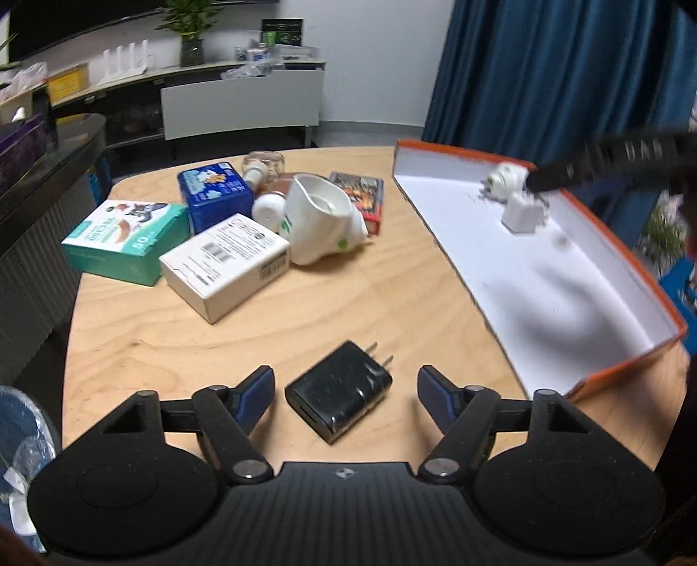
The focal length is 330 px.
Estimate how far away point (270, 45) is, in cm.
110.8
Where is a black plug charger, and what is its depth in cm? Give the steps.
Pixel: (339, 391)
Endpoints: (303, 420), (373, 358)
Span in pixels = sqrt((373 - 303)**2 + (420 - 358)**2) = 94 px
Real span ~ 4.7 cm
Distance = focal length * real span / span in pixels = 330 * 4.7 / 94 = 16.5 cm
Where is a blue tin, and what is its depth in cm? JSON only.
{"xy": [214, 194], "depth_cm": 24.6}
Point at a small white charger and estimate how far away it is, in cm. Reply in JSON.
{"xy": [523, 212], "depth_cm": 30.4}
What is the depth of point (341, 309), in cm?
21.9
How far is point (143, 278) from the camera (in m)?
0.20
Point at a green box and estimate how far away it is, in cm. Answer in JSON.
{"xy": [124, 242], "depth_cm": 19.4}
